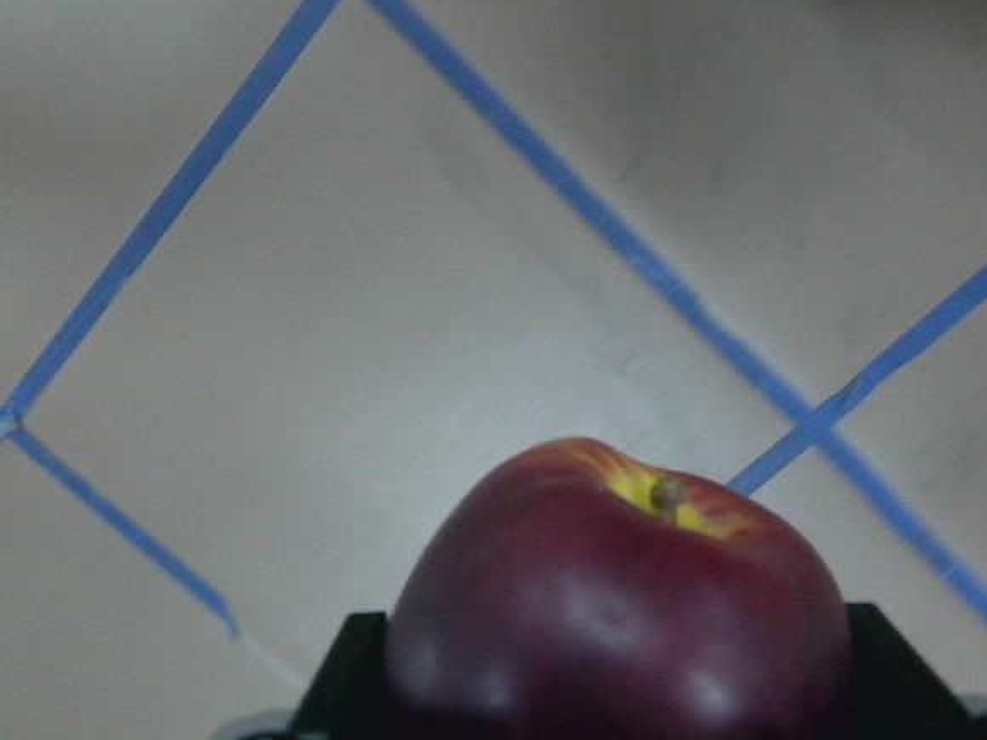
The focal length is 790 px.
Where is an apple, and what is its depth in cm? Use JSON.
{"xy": [603, 601], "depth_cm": 12.7}
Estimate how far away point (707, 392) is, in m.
0.304
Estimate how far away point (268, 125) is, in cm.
29.1
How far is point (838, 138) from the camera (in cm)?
27.2
